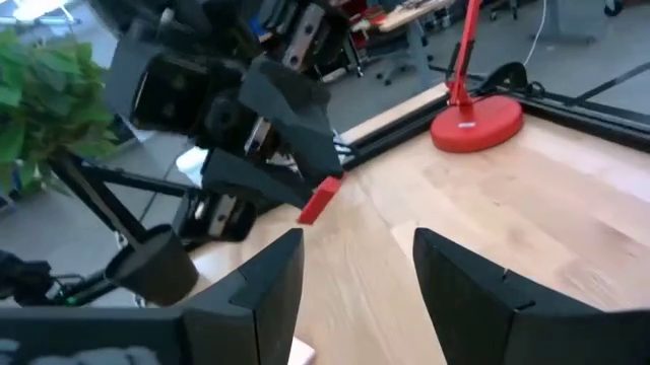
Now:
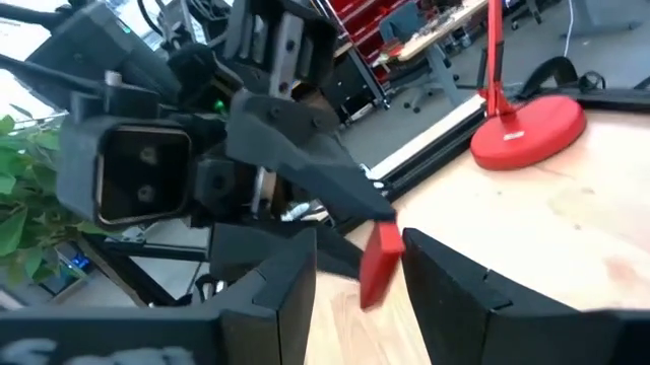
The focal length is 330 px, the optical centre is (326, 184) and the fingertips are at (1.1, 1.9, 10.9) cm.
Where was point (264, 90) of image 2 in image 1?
[278, 59]
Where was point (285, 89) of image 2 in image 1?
[295, 61]
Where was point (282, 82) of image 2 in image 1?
[294, 55]
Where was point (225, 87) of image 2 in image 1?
[242, 39]
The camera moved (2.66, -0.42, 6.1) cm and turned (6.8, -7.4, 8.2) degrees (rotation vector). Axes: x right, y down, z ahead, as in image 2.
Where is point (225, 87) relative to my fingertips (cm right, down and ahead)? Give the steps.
Same point in image 1: (242, 39)
Lens distortion: small
Without the rotation = (242, 39) rotated by (-6.8, 7.4, -8.2) degrees = (273, 96)
Parallax in x = 273 - 225 = 48 px
Pixels from centre = 273 - 326 = -53 px
Depth = (focal length · move right - pixels from centre · move ahead) / parallax = (330 · 2.66 - (-53) · 6.1) / 48 = (877.8 - (-323.3)) / 48 = 1201.1 / 48 = 25.0 cm
Right of the camera = (x - centre x) · depth / focal length = (225 - 326) · 25.0 / 330 = -7.7 cm
Down from the camera = (y - centre y) · depth / focal length = (87 - 184) · 25.0 / 330 = -7.3 cm
From the fingertips = (right, down, depth) - fingertips = (-7.7, -7.3, 25.0) - (1.1, 1.9, 10.9) = (-8.8, -9.2, 14.1) cm
Would closing now pinch that exact spot? no
